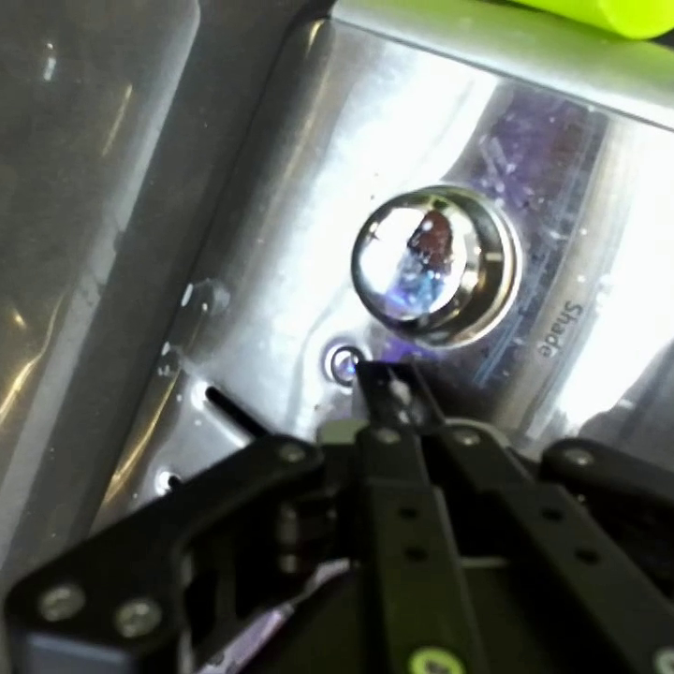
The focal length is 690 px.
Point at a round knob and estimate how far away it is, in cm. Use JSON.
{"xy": [434, 249], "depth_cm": 15.8}
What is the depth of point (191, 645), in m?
0.090
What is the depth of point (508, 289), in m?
0.154
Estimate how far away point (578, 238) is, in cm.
14.9
